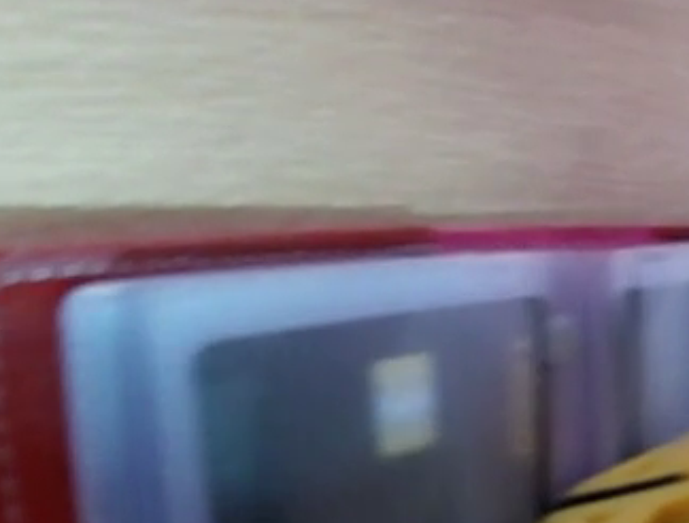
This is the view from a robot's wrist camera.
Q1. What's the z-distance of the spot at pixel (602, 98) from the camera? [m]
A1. 0.134 metres.

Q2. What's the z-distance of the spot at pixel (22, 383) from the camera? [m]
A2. 0.084 metres.

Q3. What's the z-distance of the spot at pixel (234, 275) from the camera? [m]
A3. 0.092 metres.

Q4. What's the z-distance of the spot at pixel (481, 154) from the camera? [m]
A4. 0.121 metres.

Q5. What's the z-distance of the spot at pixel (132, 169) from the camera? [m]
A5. 0.097 metres.

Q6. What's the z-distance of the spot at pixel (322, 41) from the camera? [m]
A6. 0.109 metres.

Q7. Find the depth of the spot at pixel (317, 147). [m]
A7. 0.108 metres.

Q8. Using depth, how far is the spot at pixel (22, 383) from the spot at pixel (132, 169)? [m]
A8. 0.027 metres.

